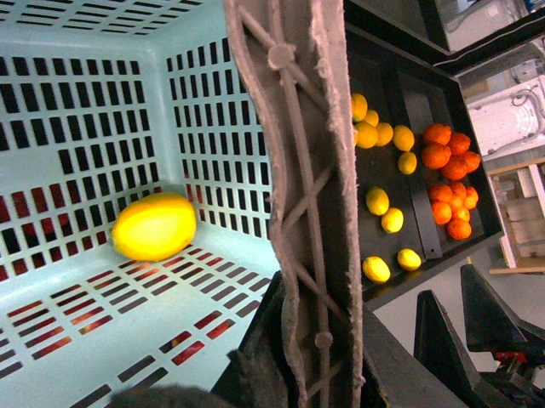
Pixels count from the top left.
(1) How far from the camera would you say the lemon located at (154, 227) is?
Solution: As far as I can tell, the lemon located at (154, 227) is 30.1 cm from the camera.
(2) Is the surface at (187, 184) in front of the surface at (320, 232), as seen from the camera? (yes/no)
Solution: No.
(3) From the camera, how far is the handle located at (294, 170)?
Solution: The range from the camera to the handle located at (294, 170) is 6.8 cm.
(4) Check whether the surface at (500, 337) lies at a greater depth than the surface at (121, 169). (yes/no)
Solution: No.
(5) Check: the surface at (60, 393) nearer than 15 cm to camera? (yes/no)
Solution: No.
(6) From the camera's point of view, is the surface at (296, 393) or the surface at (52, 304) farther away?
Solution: Of the surface at (52, 304) and the surface at (296, 393), the one with the larger depth is the surface at (52, 304).
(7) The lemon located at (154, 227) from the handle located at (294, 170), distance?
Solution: The real-world distance between the lemon located at (154, 227) and the handle located at (294, 170) is approximately 25.8 cm.
